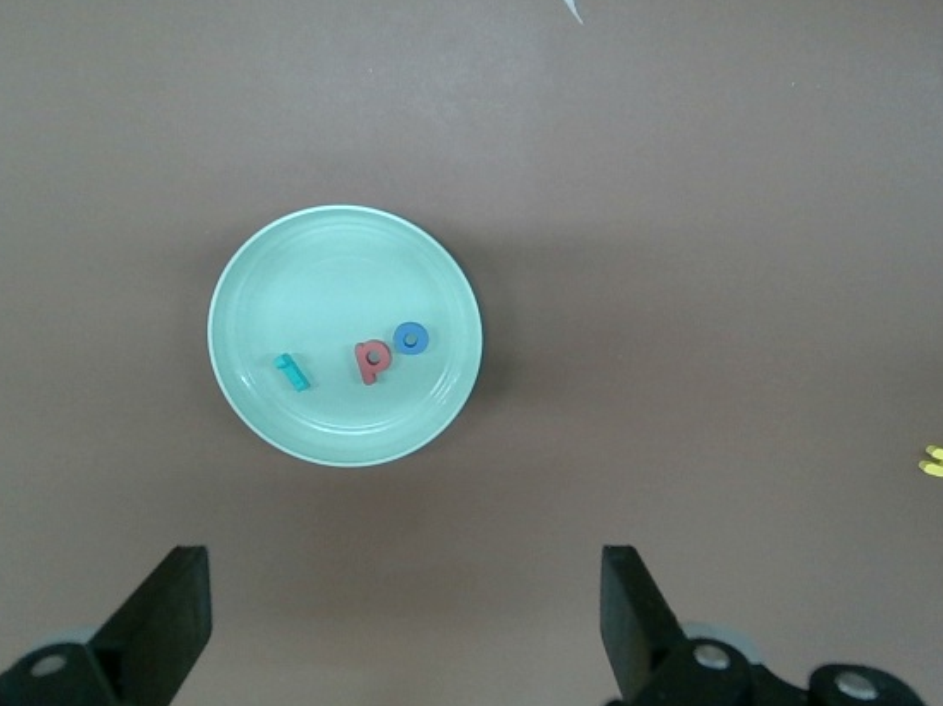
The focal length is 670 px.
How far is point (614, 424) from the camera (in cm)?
53.1
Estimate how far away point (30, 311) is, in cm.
49.7
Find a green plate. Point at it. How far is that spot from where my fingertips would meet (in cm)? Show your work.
Where the fingertips would meet: at (407, 560), depth ≈ 16.4 cm
Green plate: at (331, 276), depth ≈ 49.2 cm
Ahead = object depth - fingertip depth = 49.2 - 16.4 = 32.8 cm
Right of the fingertips ≈ -7.7 cm
Down from the fingertips ≈ -8.6 cm
Total distance = sqrt(ahead^2 + right^2 + down^2) = sqrt(32.8^2 + (-7.7)^2 + (-8.6)^2) = 34.8 cm
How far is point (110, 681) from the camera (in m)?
0.11
